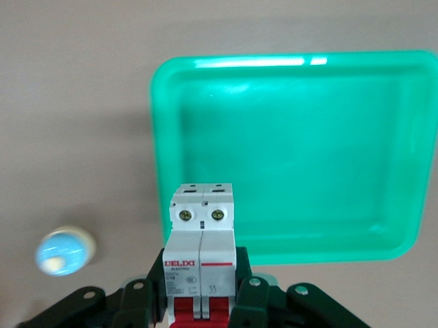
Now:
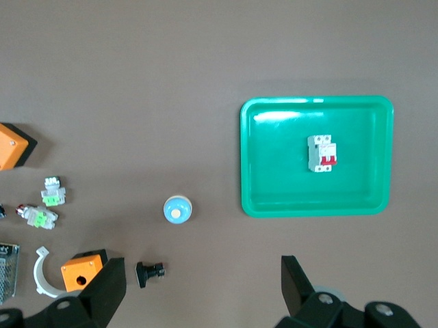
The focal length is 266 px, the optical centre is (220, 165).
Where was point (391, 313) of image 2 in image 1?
on the gripper
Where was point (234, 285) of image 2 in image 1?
out of view
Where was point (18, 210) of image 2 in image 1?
out of view
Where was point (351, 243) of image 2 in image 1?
[347, 292]
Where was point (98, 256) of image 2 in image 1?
out of view
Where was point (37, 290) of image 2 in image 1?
out of view
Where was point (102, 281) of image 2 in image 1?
on the gripper
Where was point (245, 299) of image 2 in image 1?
out of view
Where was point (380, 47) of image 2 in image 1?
out of view
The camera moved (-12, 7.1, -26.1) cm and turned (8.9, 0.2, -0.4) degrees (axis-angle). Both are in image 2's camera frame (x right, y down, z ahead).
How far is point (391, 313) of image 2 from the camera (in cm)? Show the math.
Same point in image 1: it moves with the camera, so can't triangulate
Depth by eye ≈ 9.2 cm
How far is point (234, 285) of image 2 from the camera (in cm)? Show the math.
Same point in image 1: out of view, so can't triangulate
Depth by eye ≈ 64.1 cm
